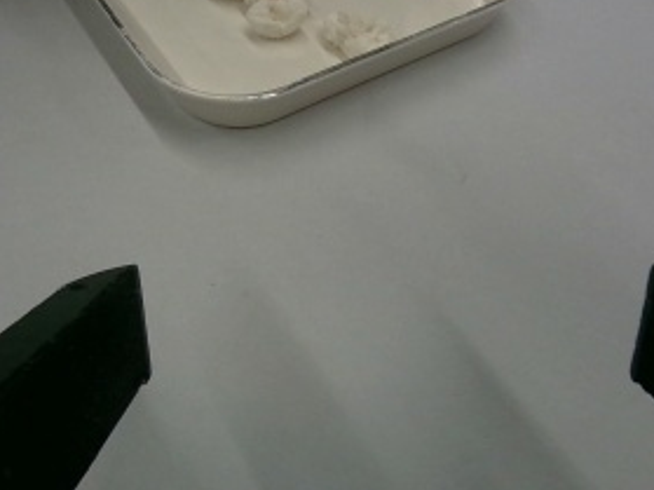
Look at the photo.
(1) Can you tell how far the spot at column 334, row 15 is from the camera?
[A] 10.5 cm
[B] 18.0 cm
[C] 6.1 cm
Solution: B
(2) Tell me the distance from the camera to the spot at column 287, row 207.
[A] 22.7 cm
[B] 14.9 cm
Solution: B
(3) What depth would a depth sensor at the camera report for the spot at column 575, row 17?
[A] 13.1 cm
[B] 21.3 cm
Solution: B
(4) Distance of the spot at column 343, row 167 from the lens?
[A] 15.9 cm
[B] 28.2 cm
Solution: A
